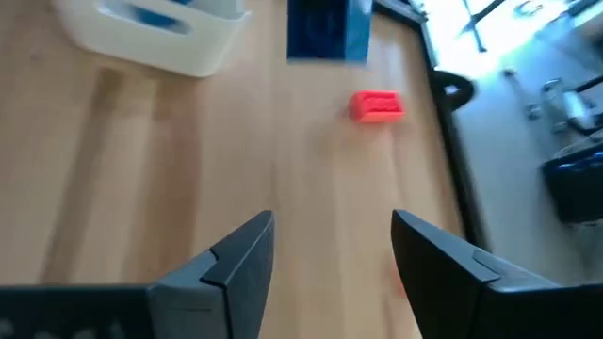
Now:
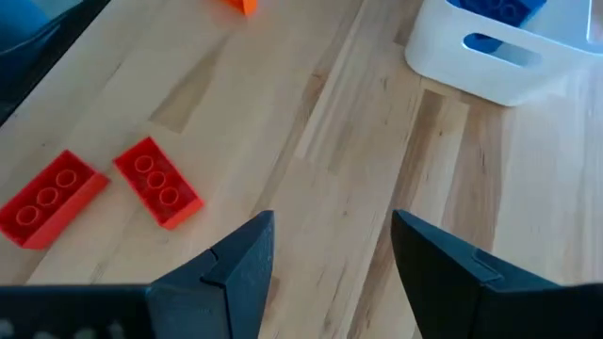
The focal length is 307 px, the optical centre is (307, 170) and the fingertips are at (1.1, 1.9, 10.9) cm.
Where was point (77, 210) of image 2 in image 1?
out of view
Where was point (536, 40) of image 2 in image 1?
[175, 7]
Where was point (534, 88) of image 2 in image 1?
[205, 55]
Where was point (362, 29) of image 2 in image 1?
out of view
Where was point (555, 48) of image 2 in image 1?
[194, 14]
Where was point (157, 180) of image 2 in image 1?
out of view
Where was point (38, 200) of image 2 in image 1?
out of view
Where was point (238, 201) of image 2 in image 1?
out of view
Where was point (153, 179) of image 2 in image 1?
out of view
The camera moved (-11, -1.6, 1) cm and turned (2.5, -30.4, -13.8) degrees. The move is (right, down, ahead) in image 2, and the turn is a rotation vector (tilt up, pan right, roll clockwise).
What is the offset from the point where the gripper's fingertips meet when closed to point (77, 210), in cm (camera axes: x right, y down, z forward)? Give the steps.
Match in image 1: out of view, so can't triangulate
Estimated depth ≈ 21.9 cm
Right of the camera ≈ -16.6 cm
Down from the camera ≈ 2.9 cm
From the fingertips = (right, down, depth) − fingertips = (-16.6, 2.9, 21.9) − (1.1, 1.9, 10.9) = (-17.7, 1.0, 11.0) cm
If I closed now, would that point be between the fingertips? no
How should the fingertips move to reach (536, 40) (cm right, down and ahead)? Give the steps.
Match in image 1: (175, 7)
Lens distortion: small
Without the rotation = (175, 7) rotated by (-2.5, 30.4, 13.8) degrees = (383, 25)
Disparity in x = 383 − 536 = -153 px
Pixels from centre = 383 − 307 = 76 px
Depth = (focal length × move right − pixels from centre × move ahead) ÷ disparity = (307 × (-11) − 76 × 1) ÷ (-153) = (-3377 − 76) ÷ (-153) = -3453 ÷ (-153) = 22.6 cm
Right of the camera ≈ 17.1 cm
Down from the camera ≈ -9.7 cm
From the fingertips = (right, down, depth) − fingertips = (17.1, -9.7, 22.6) − (1.1, 1.9, 10.9) = (16.0, -11.6, 11.7) cm
If I closed now, would that point be between the fingertips? no
